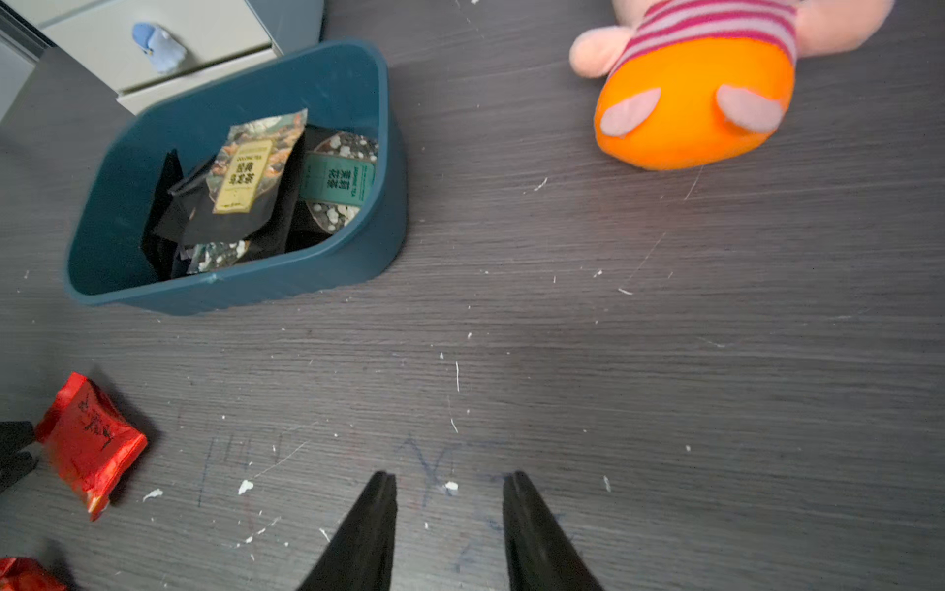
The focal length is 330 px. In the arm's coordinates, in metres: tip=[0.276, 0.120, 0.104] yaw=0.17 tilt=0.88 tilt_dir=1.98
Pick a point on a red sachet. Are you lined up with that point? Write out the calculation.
Red sachet: pixel (93, 444)
Going straight down, the gripper lands at: (508, 466)
Offset right in the image ~ -0.290 m
Offset up in the image ~ 0.007 m
Image right, in the arm's axes = (cos(yaw), sin(yaw)) = (cos(0.17), sin(0.17)) = (0.986, 0.169)
Image up, in the arm's axes = (-sin(yaw), cos(yaw)) = (-0.169, 0.986)
Move = offset right * image right + offset up * image up = -0.290 * (0.986, 0.169) + 0.007 * (-0.169, 0.986) = (-0.287, -0.042) m
Goal = tip + move = (0.276, 0.120) + (-0.287, -0.042) = (-0.011, 0.078) m
Distance to move = sqrt((-0.287)**2 + (-0.042)**2) = 0.290 m
Lined up (within 0.02 m)? 0.290 >= 0.02, so no
